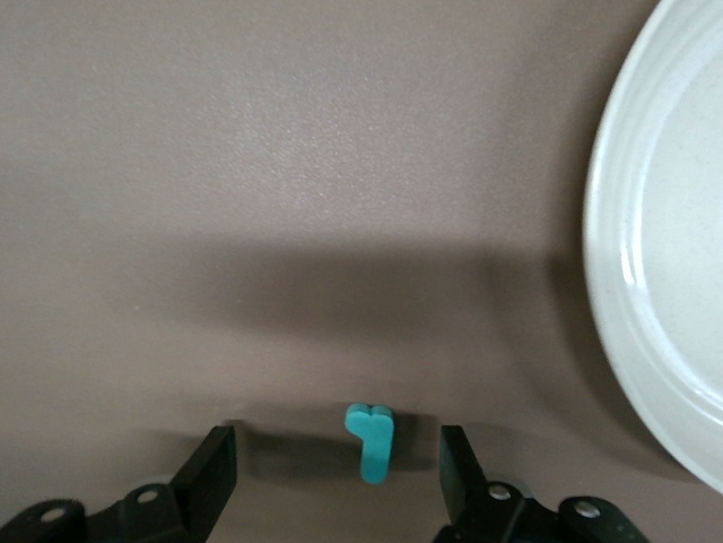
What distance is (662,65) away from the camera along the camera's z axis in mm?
126

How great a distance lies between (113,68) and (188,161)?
1.43 inches

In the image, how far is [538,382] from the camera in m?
0.152

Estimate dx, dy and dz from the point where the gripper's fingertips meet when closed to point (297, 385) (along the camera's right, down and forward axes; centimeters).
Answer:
(-1.3, -2.5, -1.3)

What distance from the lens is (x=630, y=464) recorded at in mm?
157

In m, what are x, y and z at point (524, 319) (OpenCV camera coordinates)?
(0.055, 0.015, 0.149)

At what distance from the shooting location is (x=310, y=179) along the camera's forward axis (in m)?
0.142

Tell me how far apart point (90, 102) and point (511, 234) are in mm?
143

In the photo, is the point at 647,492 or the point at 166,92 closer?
the point at 166,92

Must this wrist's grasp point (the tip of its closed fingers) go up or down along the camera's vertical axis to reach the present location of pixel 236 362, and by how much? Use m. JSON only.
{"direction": "up", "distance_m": 0.033}

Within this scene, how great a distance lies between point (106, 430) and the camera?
153 mm

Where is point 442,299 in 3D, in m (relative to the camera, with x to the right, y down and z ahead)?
(0.026, 0.008, 0.148)

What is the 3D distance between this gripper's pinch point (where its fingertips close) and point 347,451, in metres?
0.010

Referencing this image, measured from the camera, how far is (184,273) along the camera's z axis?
146 millimetres

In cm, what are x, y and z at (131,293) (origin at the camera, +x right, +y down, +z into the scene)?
(-7.9, 0.6, 14.7)

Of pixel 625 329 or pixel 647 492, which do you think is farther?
pixel 647 492

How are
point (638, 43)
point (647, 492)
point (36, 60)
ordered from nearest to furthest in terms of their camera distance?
point (638, 43), point (36, 60), point (647, 492)

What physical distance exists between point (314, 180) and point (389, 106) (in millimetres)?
33

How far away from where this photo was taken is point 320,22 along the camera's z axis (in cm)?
13.6

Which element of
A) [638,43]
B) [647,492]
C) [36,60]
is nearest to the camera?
[638,43]

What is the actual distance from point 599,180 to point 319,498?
0.140 m

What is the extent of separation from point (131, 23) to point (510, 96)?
0.121 meters

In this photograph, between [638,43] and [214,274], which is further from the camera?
[214,274]

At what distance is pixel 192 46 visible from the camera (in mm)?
136

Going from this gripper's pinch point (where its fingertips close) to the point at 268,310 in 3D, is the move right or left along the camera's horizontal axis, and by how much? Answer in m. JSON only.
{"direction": "left", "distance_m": 0.022}

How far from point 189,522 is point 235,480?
1.61 inches

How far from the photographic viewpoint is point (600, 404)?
0.504 ft
